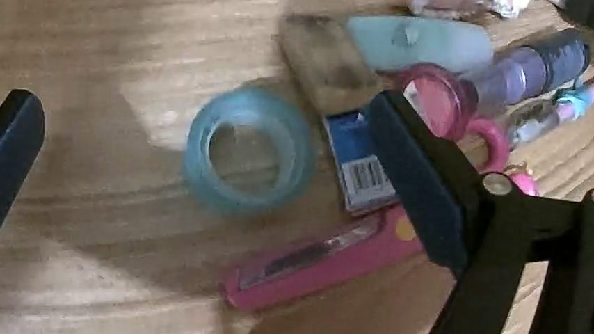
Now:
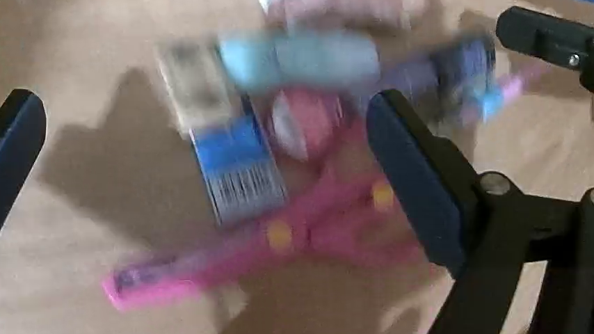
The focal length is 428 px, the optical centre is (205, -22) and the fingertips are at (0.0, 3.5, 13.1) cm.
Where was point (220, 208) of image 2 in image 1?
[351, 195]
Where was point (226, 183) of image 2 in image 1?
[358, 168]
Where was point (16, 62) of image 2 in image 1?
[121, 26]
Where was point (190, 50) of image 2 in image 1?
[322, 23]
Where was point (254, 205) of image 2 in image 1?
[386, 193]
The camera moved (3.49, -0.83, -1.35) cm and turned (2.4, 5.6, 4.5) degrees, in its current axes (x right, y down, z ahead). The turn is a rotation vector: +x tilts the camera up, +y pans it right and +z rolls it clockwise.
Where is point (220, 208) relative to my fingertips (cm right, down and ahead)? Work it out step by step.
In image 1: (351, 195)
Lens distortion: too large to triangulate
Depth by eye ≈ 13.3 cm
Right of the camera ≈ 0.5 cm
Down from the camera ≈ 8.0 cm
Offset = (right, down, depth) − fingertips = (0.5, 8.0, 13.3) − (0.0, 3.5, 13.1) = (0.5, 4.5, 0.2) cm
Between the fingers? no
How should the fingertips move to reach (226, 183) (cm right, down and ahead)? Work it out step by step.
In image 1: (358, 168)
Lens distortion: too large to triangulate
Depth by eye ≈ 13.9 cm
Right of the camera ≈ 0.7 cm
Down from the camera ≈ 7.2 cm
Offset = (right, down, depth) − fingertips = (0.7, 7.2, 13.9) − (0.0, 3.5, 13.1) = (0.7, 3.7, 0.8) cm
Between the fingers? no
